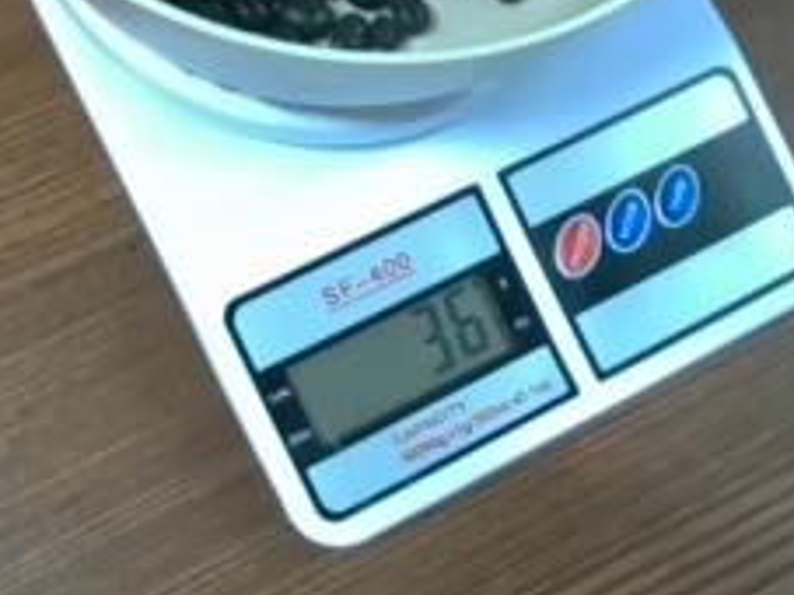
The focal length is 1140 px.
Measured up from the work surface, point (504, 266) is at two centimetres.
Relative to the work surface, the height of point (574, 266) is two centimetres.
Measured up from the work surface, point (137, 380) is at zero centimetres.
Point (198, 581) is zero centimetres above the work surface.
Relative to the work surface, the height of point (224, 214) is two centimetres.
